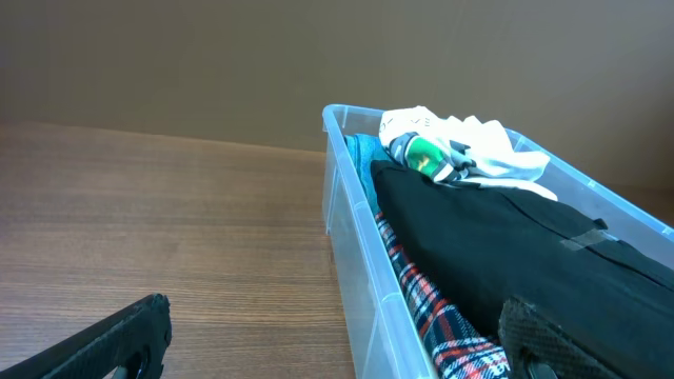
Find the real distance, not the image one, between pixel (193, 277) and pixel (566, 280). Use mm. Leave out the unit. 301
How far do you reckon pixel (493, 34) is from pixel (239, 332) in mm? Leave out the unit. 580
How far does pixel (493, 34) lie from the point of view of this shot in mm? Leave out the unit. 563
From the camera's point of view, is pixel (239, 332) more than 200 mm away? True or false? true
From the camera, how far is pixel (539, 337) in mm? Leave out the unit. 77
